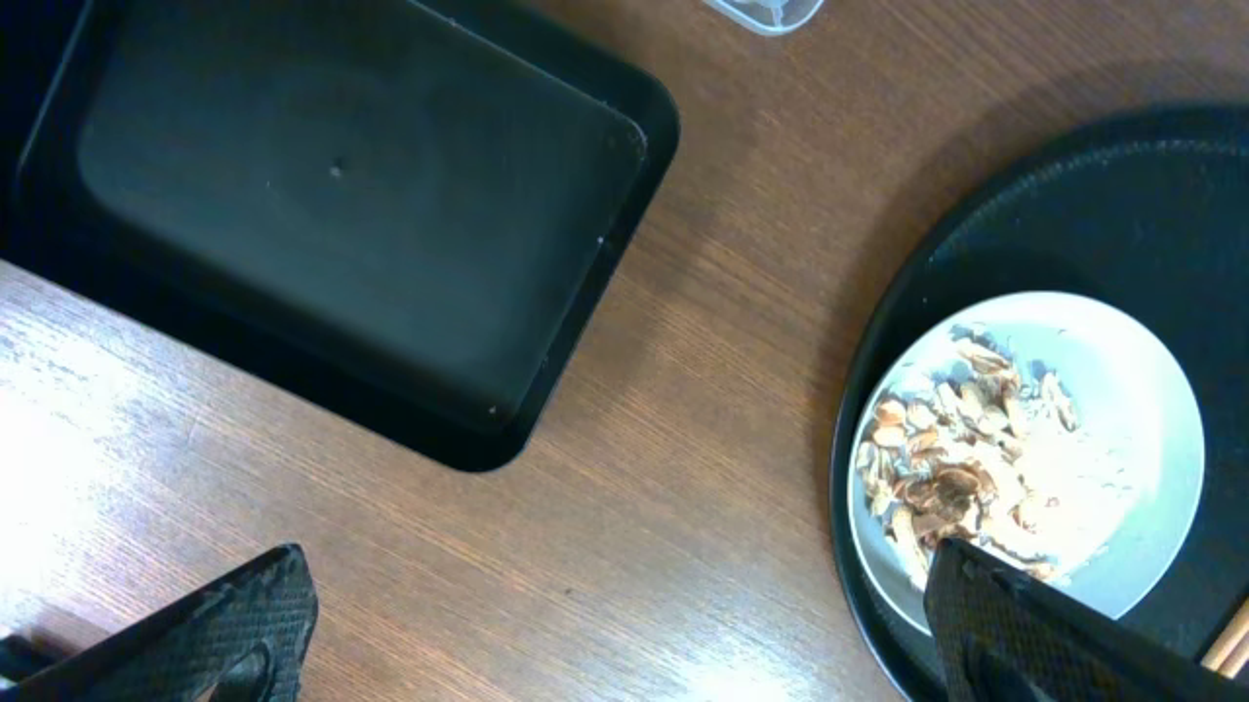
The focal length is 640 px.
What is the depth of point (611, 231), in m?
0.304
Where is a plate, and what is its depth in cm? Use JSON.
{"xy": [1130, 390], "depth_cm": 32.6}
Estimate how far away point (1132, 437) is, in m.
0.331
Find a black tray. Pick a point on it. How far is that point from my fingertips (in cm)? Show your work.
Where the fingertips would meet: at (621, 577), depth ≈ 9.5 cm
Black tray: at (334, 195), depth ≈ 29.3 cm
Ahead = object depth − fingertip depth = 29.3 − 9.5 = 19.8 cm
Right of the fingertips ≈ -13.5 cm
Down from the fingertips ≈ -10.7 cm
Total distance = √(ahead² + right² + down²) = √(19.8² + (-13.5)² + (-10.7)²) = 26.2 cm
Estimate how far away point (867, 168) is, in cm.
31.3
